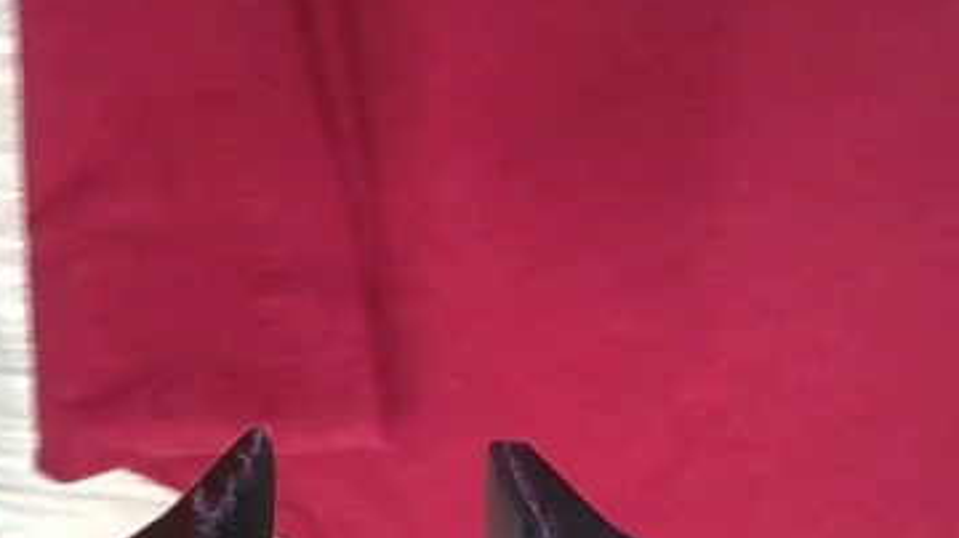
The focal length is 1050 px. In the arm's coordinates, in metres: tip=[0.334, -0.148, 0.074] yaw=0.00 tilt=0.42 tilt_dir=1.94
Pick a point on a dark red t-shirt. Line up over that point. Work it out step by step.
Dark red t-shirt: pixel (717, 97)
Where the gripper would land: (440, 286)
Offset right in the picture ≈ 0.047 m
Offset up in the picture ≈ 0.040 m
Picture right, in the arm's axes = (cos(yaw), sin(yaw)) = (cos(0.00), sin(0.00)) = (1.000, 0.000)
Picture up, in the arm's axes = (-sin(yaw), cos(yaw)) = (0.000, 1.000)
Move = offset right × picture right + offset up × picture up = 0.047 × (1.000, 0.000) + 0.040 × (0.000, 1.000) = (0.047, 0.040) m
Target = tip + move = (0.334, -0.148) + (0.047, 0.040) = (0.381, -0.108) m
Distance to move = √(0.047² + 0.040²) = 0.062 m
Lined up to begin with (within 0.02 m)? 0.062 ≥ 0.02, so no
